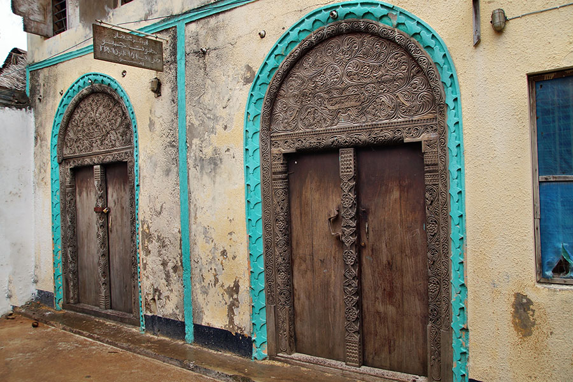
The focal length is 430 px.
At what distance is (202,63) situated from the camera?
4.53m

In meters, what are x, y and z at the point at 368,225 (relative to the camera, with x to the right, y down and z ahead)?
(0.71, 0.30, 3.72)

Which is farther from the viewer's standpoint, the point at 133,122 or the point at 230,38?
the point at 133,122

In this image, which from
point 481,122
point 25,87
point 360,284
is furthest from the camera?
point 25,87

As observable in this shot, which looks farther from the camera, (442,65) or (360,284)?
(360,284)

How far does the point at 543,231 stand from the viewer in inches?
115

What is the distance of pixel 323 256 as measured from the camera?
13.0 ft

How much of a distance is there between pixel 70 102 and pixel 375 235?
4.65 m

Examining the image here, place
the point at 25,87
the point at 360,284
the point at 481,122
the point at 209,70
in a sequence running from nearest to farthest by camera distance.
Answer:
1. the point at 481,122
2. the point at 360,284
3. the point at 209,70
4. the point at 25,87

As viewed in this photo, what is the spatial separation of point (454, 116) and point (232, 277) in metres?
2.53

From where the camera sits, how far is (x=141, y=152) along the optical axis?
16.8ft

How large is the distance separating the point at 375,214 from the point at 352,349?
1.18m

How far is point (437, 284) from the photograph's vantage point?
3322 mm

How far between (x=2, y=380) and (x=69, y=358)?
0.61 metres

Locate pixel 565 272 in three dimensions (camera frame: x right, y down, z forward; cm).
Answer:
(184, 54, 287)

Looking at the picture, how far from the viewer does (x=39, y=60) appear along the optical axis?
21.1 feet

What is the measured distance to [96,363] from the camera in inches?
174

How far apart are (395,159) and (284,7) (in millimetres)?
1698

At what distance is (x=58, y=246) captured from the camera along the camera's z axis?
6.22m

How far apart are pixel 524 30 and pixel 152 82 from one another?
3663 mm

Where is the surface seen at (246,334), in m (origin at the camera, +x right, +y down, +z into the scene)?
(-0.39, 1.40, 4.22)

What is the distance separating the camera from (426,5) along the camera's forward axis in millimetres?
3250

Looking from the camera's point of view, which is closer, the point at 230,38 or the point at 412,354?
the point at 412,354
